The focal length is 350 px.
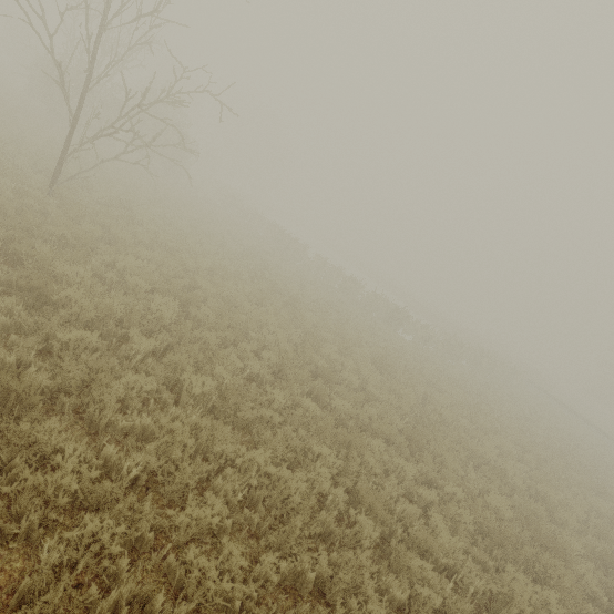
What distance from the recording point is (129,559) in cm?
363

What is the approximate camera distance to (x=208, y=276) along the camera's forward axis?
1288cm

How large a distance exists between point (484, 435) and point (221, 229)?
57.3 ft

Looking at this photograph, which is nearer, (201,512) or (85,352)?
(201,512)

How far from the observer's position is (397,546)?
19.0ft

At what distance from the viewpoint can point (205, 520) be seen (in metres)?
4.17

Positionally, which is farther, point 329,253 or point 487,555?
point 329,253

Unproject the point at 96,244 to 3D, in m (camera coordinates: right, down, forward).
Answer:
(-6.07, -1.83, 10.22)

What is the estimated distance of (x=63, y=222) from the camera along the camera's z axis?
9.43 metres

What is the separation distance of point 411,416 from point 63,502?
33.3ft

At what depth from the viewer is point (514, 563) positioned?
7.32m

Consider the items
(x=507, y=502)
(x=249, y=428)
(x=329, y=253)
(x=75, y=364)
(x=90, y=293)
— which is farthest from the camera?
(x=329, y=253)

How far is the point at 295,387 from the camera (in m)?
8.32

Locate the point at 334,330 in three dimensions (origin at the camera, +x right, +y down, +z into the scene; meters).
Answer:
(1.15, 0.98, 15.00)

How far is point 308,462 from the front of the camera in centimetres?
646

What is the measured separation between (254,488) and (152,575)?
166cm

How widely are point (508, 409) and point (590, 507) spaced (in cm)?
699

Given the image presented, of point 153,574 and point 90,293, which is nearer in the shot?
point 153,574

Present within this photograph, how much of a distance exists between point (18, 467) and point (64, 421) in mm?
1130

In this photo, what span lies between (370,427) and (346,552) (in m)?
4.40

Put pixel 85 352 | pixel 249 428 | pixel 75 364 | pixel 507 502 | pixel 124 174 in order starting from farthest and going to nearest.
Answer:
pixel 124 174 > pixel 507 502 > pixel 249 428 > pixel 85 352 > pixel 75 364
